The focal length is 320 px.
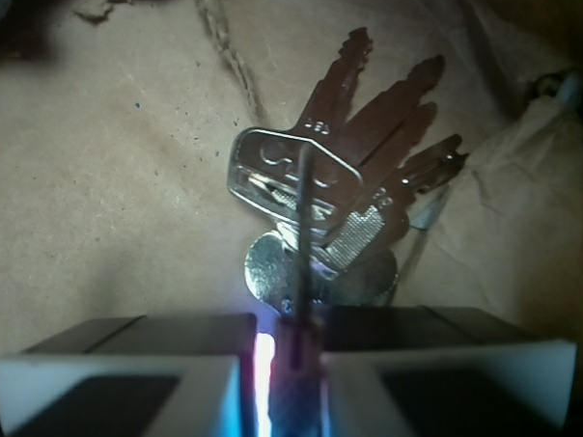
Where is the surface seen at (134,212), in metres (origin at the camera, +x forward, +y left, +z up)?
(0.067, 0.034, 0.001)

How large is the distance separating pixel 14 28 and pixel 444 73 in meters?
0.106

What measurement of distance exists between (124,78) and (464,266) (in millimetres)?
87

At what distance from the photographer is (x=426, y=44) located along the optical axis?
8.3 cm

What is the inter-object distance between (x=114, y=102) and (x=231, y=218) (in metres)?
0.037

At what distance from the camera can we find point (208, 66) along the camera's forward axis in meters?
0.073

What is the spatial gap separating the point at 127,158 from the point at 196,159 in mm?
15

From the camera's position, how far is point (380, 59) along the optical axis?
3.19 inches

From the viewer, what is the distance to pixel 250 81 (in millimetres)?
75

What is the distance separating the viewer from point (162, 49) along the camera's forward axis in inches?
2.81

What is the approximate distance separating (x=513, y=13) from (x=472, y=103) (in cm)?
2.2

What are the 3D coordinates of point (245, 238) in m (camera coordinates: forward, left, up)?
(0.071, 0.010, -0.005)

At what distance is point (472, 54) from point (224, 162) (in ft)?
0.227

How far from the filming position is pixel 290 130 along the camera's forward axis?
0.074 meters

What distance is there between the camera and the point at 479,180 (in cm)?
7.2

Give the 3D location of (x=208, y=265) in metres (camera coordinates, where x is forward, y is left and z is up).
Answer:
(0.069, 0.018, -0.010)

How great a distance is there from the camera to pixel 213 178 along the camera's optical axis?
71mm

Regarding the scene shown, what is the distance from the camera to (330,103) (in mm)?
77
